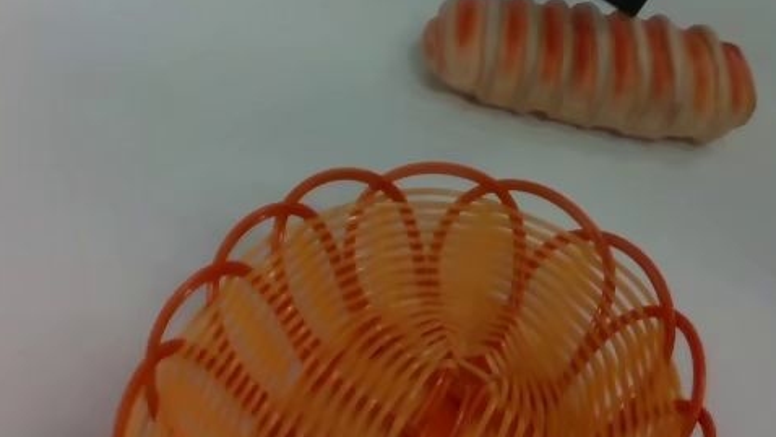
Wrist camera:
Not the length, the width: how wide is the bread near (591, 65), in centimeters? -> 4.9 centimeters
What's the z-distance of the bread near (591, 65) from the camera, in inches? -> 15.4 inches
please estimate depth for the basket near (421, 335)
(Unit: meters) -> 0.286 meters
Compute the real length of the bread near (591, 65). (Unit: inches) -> 5.4 inches
